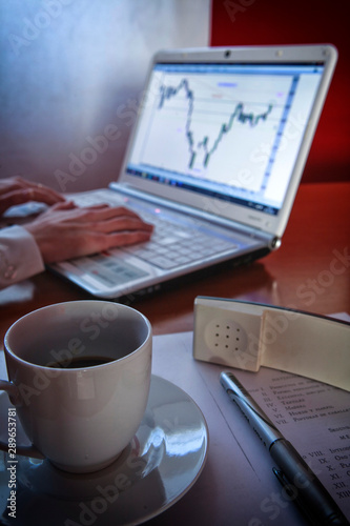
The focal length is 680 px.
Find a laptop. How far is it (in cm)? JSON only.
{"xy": [210, 162], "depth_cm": 99.3}
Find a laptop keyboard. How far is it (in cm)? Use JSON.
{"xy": [171, 239], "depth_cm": 90.9}
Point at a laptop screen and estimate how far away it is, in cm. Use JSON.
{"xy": [225, 128], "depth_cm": 98.4}
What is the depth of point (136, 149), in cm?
113.5
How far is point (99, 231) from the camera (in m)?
0.889
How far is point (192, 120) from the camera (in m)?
1.039
